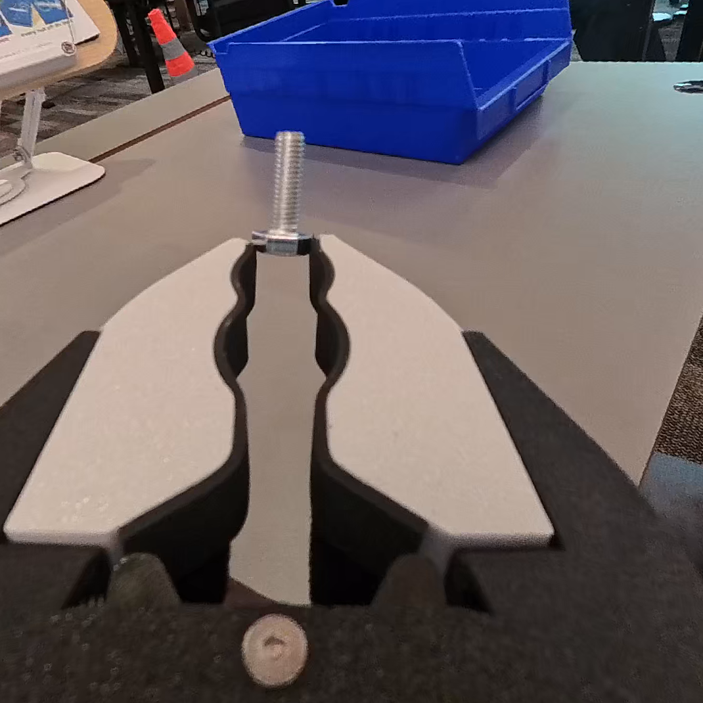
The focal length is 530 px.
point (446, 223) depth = 37.6 cm
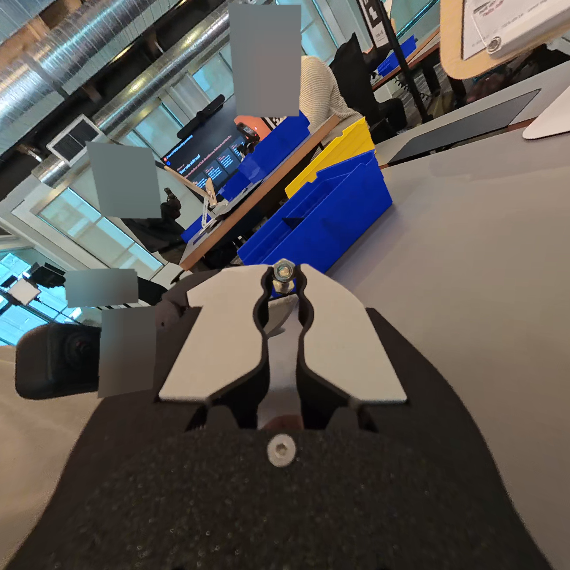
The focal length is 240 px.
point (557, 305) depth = 17.7 cm
